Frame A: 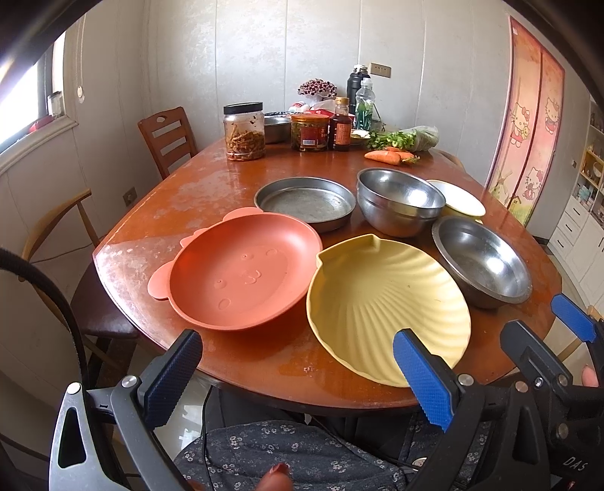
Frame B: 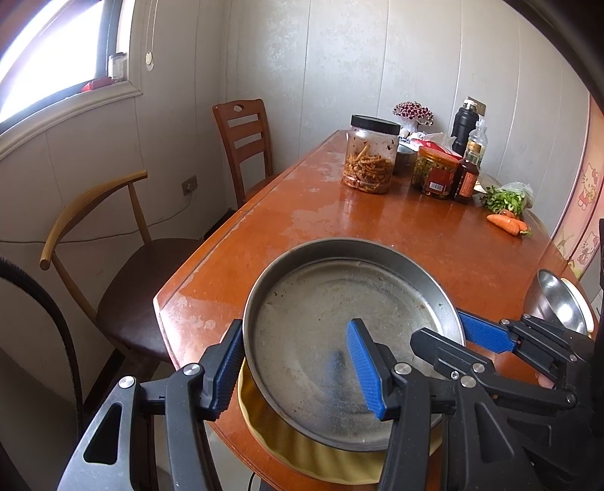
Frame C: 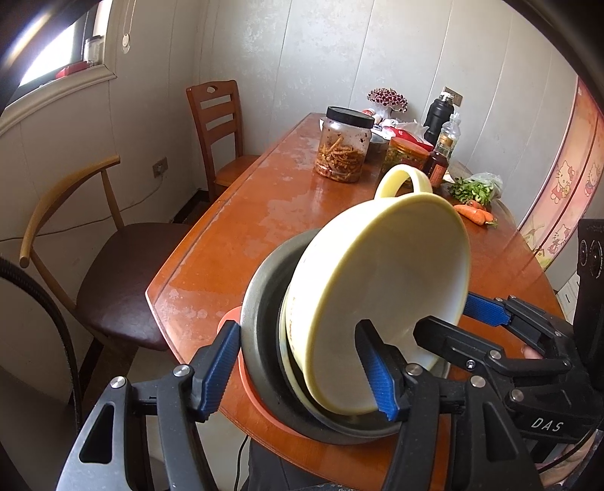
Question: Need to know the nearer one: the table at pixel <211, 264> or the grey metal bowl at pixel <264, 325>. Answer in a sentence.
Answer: In the comparison between the table at pixel <211, 264> and the grey metal bowl at pixel <264, 325>, the closer to the camera is the grey metal bowl.

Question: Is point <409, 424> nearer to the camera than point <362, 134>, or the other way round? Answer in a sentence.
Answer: Comparing point <362, 134> with point <409, 424>, the nearer to the camera is point <409, 424>.

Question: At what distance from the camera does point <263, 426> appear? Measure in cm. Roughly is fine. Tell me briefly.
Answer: Point <263, 426> lies at roughly 14 centimeters from the camera.

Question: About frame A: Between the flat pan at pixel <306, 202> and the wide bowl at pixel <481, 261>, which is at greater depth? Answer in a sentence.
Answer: Measured from the camera, the farther of the flat pan at pixel <306, 202> and the wide bowl at pixel <481, 261> is the flat pan.

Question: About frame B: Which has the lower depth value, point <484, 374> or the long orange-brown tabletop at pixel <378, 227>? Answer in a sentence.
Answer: Looking at point <484, 374> and the long orange-brown tabletop at pixel <378, 227>, what sits nearer the lens is point <484, 374>.

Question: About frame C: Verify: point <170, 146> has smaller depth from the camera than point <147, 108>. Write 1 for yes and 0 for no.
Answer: 0

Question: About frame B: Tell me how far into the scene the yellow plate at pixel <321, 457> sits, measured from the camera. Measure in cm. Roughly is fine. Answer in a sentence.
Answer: From where the picture was taken, the yellow plate at pixel <321, 457> is about 9 centimeters away.

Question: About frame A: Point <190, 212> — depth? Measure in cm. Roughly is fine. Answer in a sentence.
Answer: Relative to the camera, point <190, 212> sits at a depth of 32 centimeters.

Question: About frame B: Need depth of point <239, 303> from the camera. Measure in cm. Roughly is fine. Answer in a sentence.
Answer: Judging by eye, point <239, 303> is 20 centimeters from the camera.

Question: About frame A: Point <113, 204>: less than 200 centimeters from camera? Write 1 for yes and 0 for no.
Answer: 1

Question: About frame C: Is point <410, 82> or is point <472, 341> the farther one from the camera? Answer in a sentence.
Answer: Of the two, point <410, 82> and point <472, 341>, the farther is point <410, 82>.

